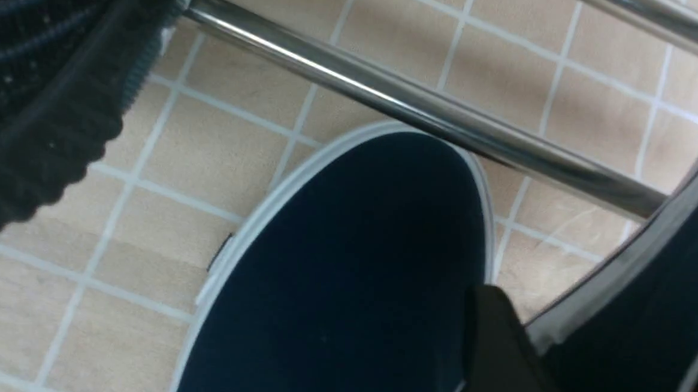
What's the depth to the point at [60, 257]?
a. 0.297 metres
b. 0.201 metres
b
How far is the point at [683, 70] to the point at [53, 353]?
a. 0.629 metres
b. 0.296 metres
b
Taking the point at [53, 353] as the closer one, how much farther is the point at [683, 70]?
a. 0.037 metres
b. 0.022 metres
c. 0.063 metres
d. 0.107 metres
c
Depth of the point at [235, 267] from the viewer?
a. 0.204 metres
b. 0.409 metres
a
